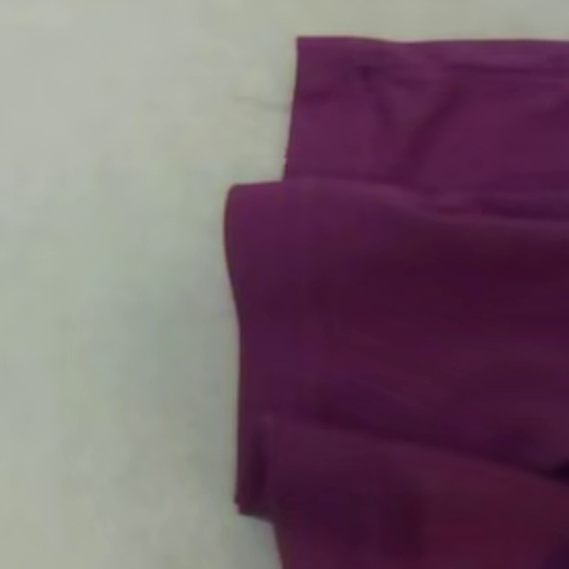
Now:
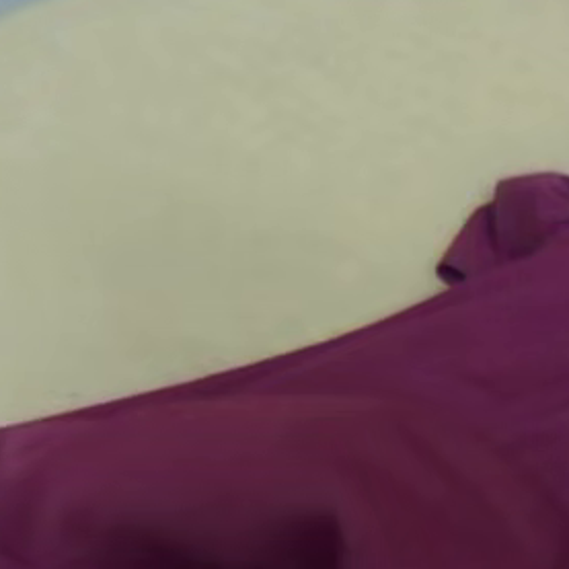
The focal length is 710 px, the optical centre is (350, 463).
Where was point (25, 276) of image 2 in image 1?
[212, 7]
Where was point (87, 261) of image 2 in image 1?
out of view
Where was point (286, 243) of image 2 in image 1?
out of view
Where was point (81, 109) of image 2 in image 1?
out of view
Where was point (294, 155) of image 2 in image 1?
out of view
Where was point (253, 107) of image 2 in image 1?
out of view
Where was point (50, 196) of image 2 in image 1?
out of view
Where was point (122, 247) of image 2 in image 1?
out of view
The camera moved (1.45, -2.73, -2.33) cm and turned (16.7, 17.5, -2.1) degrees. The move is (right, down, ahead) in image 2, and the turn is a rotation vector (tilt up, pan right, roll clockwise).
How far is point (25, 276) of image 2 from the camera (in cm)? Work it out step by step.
Same point in image 1: (212, 7)
Lens distortion: too large to triangulate
Depth ≈ 24.3 cm
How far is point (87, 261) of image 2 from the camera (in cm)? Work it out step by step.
Same point in image 1: out of view, so can't triangulate
Depth ≈ 25.0 cm
